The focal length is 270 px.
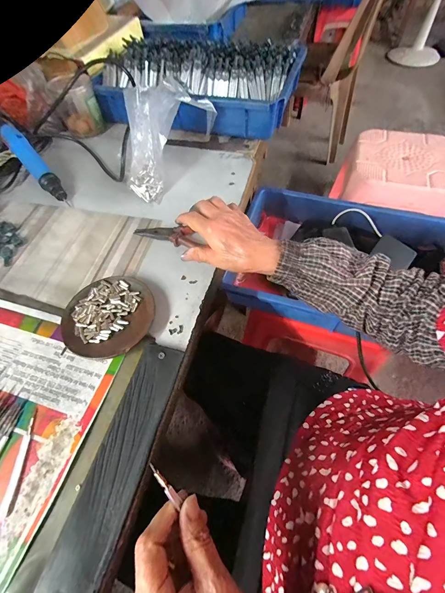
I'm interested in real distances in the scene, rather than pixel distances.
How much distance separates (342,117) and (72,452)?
183.7 cm

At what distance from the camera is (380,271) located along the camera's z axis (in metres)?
0.324

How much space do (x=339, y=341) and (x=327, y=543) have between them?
0.339 m

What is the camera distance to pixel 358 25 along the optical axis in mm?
1145

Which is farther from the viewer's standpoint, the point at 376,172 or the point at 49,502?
the point at 376,172

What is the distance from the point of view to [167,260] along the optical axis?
0.404 meters

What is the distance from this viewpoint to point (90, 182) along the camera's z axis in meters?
0.512

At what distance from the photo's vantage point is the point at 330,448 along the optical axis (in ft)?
1.026

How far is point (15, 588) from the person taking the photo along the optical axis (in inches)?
8.72

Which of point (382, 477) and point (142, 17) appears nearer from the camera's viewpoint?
point (382, 477)

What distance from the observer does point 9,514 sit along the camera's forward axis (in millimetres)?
250

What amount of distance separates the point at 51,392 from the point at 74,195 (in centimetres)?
35.6

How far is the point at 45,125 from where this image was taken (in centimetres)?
59.0

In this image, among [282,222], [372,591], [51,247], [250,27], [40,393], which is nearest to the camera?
[372,591]

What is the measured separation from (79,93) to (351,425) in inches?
29.78

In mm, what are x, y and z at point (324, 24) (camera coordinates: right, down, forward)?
(622, -1656, 1645)

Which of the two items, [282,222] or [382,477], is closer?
[382,477]

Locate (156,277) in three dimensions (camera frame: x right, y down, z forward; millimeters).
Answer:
(-96, -28, 392)

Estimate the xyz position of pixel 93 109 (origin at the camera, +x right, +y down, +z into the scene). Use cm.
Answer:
(-27.3, -39.6, 57.1)

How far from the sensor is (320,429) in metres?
0.356

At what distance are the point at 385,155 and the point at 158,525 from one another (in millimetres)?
991

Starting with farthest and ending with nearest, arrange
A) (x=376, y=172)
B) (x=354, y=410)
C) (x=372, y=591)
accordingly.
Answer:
1. (x=376, y=172)
2. (x=354, y=410)
3. (x=372, y=591)

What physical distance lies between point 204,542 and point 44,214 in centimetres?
51.9
